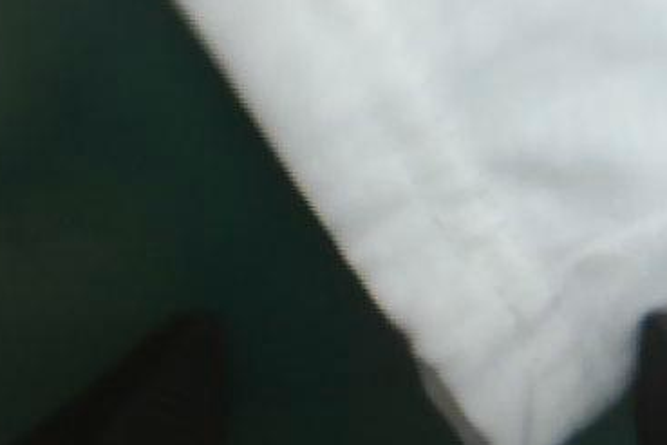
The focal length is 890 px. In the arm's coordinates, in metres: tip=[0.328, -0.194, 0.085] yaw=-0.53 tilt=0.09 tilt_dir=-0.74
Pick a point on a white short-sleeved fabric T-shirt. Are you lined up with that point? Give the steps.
White short-sleeved fabric T-shirt: pixel (602, 38)
Spot straight below the gripper: (440, 374)
Error right in the image ≈ 0.021 m
Error up in the image ≈ 0.045 m
Image right, in the arm's axes = (cos(yaw), sin(yaw)) = (cos(-0.53), sin(-0.53)) = (0.863, -0.506)
Image up, in the arm's axes = (-sin(yaw), cos(yaw)) = (0.506, 0.863)
Move = error right * image right + error up * image up = 0.021 * (0.863, -0.506) + 0.045 * (0.506, 0.863) = (0.041, 0.028) m
Target = tip + move = (0.328, -0.194) + (0.041, 0.028) = (0.369, -0.166) m
Length of the move = sqrt(0.041^2 + 0.028^2) = 0.050 m
Lined up (within 0.02 m)? 0.050 >= 0.02, so no
